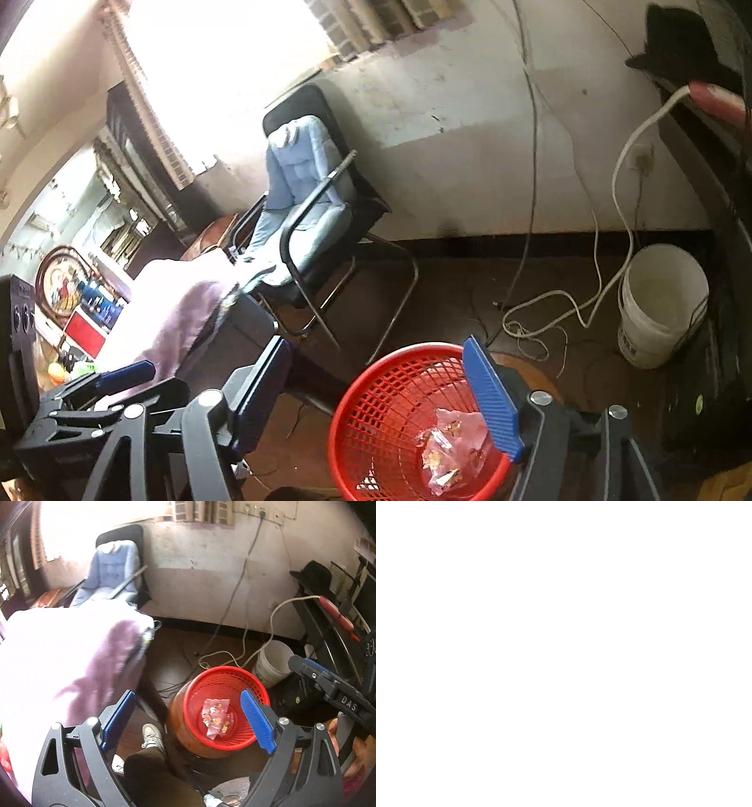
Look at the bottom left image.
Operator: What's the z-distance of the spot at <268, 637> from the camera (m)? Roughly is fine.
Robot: 1.09 m
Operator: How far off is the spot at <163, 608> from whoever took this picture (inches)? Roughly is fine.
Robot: 43 in
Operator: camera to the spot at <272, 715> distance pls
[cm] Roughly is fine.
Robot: 7 cm
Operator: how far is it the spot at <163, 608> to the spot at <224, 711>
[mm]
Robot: 931 mm
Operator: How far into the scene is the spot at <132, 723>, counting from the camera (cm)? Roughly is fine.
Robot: 78 cm
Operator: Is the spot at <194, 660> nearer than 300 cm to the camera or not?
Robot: Yes
